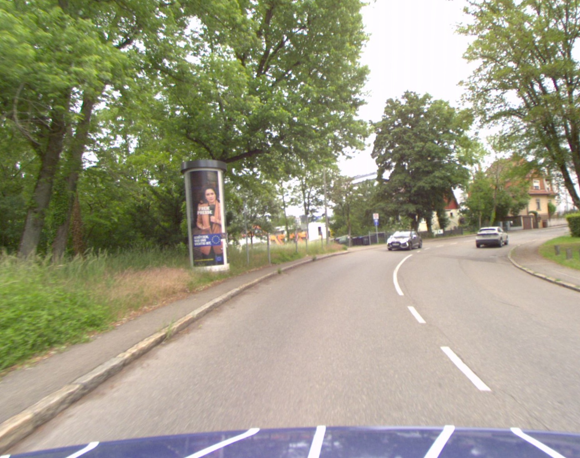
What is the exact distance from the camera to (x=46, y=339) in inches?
218

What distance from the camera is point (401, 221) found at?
44.0 metres

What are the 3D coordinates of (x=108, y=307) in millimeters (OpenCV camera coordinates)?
(-3255, 1448, 7223)

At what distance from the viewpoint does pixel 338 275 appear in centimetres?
1410

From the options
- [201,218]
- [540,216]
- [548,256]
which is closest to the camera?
[201,218]

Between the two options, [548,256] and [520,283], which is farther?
[548,256]

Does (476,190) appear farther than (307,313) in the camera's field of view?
Yes

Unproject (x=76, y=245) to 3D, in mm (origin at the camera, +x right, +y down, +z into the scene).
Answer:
(-10448, 821, 19881)

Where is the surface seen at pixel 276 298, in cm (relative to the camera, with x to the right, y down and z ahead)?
(-28, 178, 973)

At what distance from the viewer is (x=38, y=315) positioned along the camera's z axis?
562 cm

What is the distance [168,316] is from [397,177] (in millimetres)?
35683

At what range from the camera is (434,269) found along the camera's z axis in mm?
15539

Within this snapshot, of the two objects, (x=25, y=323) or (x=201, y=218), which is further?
(x=201, y=218)

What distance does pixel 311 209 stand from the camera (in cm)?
5286

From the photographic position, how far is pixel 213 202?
13.6 meters

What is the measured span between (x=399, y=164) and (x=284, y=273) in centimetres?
3186

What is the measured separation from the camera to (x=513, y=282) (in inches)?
444

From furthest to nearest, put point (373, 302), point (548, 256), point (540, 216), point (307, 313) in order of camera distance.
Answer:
point (540, 216) > point (548, 256) > point (373, 302) > point (307, 313)

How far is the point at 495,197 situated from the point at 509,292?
4569 cm

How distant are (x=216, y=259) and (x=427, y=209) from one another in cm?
3515

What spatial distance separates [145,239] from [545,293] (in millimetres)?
20547

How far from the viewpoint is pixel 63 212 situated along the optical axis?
1553 cm

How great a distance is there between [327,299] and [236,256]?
331 inches
